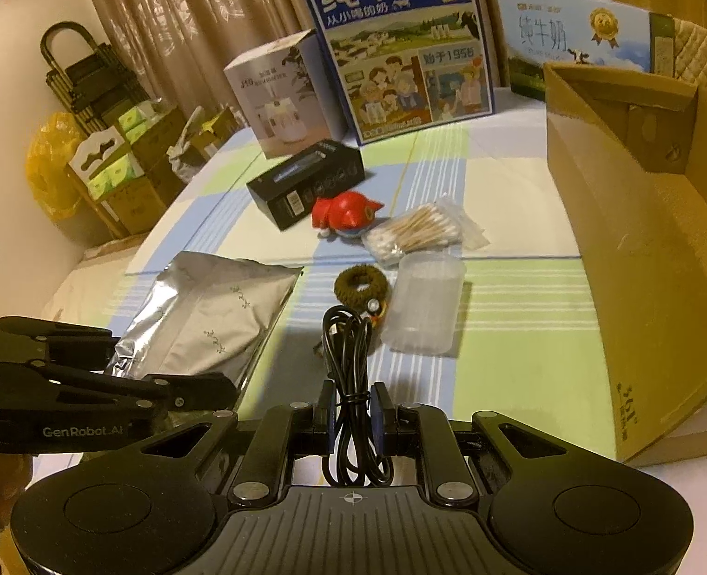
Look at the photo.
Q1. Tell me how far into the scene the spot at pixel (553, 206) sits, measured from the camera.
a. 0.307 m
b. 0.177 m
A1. a

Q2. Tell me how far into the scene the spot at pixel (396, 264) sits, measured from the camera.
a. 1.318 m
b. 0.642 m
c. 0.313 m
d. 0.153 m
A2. c

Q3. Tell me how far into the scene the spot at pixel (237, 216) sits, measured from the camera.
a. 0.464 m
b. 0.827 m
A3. a

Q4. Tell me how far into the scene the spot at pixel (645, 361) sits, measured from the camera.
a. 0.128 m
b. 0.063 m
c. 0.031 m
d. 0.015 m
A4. a

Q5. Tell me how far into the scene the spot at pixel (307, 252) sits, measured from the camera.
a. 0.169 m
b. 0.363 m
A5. b

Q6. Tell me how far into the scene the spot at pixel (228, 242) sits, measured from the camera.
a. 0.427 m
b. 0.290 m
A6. a

